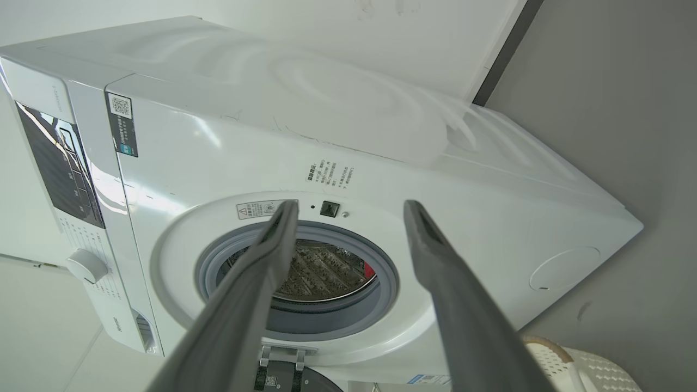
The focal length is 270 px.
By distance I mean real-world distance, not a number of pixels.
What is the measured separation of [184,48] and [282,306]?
53.2cm

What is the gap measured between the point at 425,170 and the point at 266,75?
0.282 meters

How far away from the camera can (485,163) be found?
1.253 feet

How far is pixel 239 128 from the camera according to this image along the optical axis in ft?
0.876

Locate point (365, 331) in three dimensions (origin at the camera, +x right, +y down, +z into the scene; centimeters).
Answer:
(3.8, 28.8, 55.8)

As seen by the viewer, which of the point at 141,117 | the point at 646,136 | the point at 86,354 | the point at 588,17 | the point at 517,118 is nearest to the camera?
the point at 141,117

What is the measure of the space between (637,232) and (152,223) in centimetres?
69.7

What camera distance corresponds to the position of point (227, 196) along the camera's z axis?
1.045 ft

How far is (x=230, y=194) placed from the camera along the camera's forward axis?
0.314 meters

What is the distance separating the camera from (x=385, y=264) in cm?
42.4

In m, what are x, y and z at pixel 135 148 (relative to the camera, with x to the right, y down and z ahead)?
(-0.224, -0.049, 0.278)

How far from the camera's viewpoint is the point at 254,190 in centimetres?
31.1

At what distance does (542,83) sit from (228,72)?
28.48 inches

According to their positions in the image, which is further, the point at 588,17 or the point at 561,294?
the point at 588,17

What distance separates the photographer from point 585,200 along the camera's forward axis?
0.385m

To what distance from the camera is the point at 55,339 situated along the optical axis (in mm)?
1016

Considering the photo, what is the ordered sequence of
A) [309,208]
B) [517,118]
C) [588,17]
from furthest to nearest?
[517,118] > [588,17] > [309,208]

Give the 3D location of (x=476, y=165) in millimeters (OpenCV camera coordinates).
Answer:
(174, -39, 361)

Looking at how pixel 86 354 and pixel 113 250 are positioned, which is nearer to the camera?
pixel 113 250

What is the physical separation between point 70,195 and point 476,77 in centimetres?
96.2

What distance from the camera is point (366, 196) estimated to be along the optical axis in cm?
32.0

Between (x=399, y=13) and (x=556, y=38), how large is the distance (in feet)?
1.294

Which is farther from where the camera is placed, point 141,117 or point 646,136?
point 646,136
